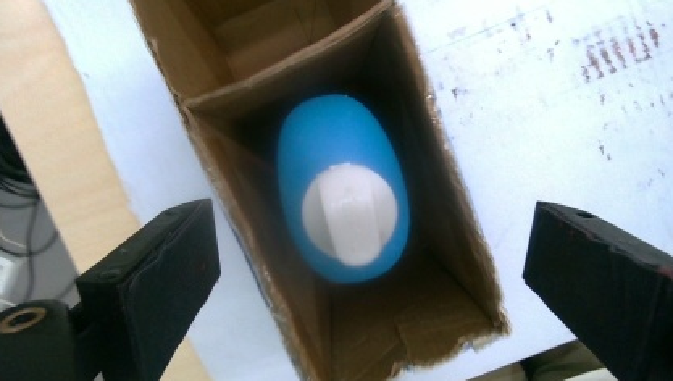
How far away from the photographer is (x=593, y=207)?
0.328 metres

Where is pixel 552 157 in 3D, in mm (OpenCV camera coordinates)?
(200, -31, 322)

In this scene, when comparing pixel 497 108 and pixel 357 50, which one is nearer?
pixel 357 50

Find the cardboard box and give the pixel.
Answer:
(444, 215)

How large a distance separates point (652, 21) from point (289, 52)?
324 mm

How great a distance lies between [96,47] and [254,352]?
0.312 metres

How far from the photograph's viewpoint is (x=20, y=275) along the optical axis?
39.21 inches

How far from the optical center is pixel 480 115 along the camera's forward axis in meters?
0.316

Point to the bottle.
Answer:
(342,199)

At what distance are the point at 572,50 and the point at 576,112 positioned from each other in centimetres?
5.5

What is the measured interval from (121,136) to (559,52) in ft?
1.316

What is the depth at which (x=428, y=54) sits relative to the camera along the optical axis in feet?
1.012

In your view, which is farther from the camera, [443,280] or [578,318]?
[443,280]

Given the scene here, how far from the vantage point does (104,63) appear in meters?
0.307

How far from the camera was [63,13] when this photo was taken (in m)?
0.303

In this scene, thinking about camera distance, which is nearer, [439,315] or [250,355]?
[439,315]

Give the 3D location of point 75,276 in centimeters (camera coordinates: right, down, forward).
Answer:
(-75.9, 25.1, 100.1)

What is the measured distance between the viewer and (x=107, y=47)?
30.5 cm

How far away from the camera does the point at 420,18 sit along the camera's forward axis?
305 mm
